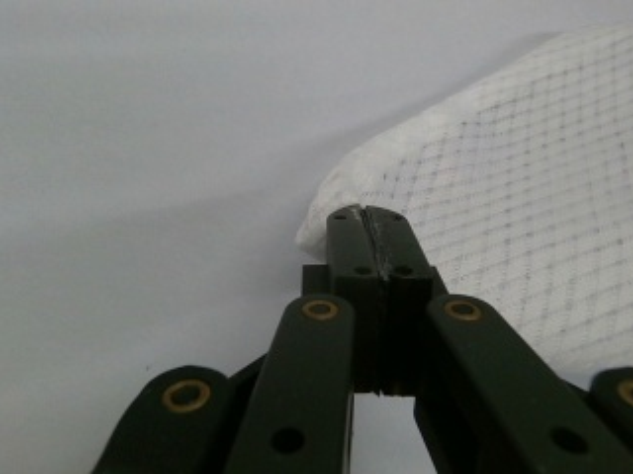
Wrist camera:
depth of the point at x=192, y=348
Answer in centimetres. Estimated at 12.9 cm.
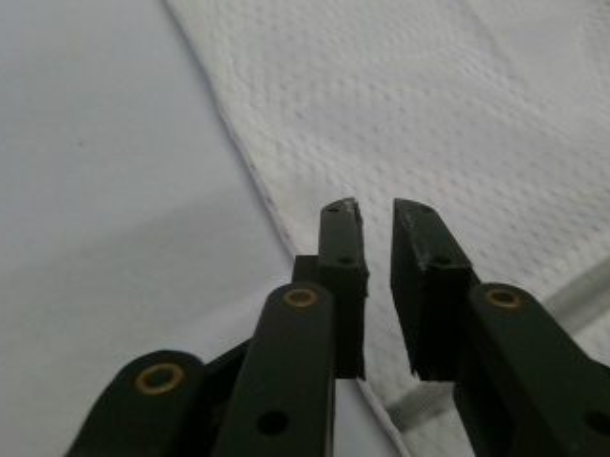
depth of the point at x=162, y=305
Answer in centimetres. Estimated at 12.9 cm.
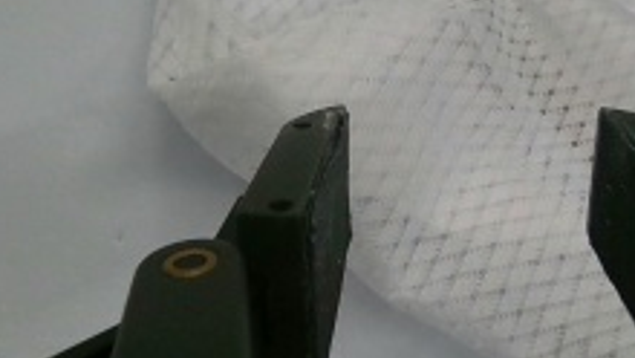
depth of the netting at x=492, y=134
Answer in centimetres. Estimated at 17.9 cm.
